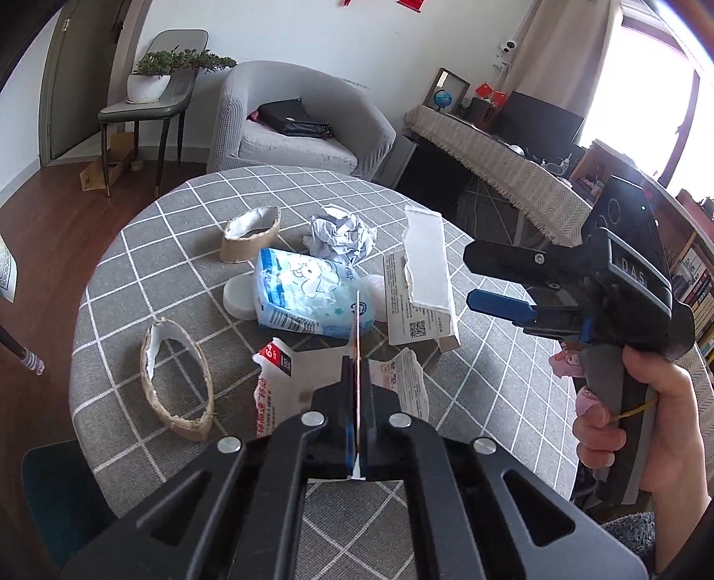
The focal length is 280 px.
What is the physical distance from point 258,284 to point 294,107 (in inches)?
52.02

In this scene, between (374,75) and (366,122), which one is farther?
(374,75)

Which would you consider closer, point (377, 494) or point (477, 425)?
point (377, 494)

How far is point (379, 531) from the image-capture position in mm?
96

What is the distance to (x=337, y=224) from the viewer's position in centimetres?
20.4

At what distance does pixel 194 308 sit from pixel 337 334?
3.53 inches

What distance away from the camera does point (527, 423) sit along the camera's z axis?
17.7cm

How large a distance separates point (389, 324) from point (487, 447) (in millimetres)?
127

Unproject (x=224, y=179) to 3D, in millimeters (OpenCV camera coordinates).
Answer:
(-139, -125, 252)

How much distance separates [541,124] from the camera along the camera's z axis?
98.9 cm

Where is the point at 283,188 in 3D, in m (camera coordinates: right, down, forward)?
(-0.081, -0.122, 0.288)

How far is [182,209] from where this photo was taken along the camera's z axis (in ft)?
0.658

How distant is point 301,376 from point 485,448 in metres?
0.102

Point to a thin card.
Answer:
(356, 330)

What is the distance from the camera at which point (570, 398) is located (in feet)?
0.721

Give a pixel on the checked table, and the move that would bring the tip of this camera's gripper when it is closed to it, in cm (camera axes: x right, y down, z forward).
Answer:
[187,214], offset (-14.4, -10.5, 6.8)

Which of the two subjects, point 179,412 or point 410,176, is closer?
point 179,412

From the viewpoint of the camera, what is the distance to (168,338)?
0.412ft

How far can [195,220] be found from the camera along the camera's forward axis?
19.8 centimetres

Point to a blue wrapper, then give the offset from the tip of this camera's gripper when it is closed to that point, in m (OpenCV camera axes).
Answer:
[308,290], offset (-0.028, -0.038, 0.036)
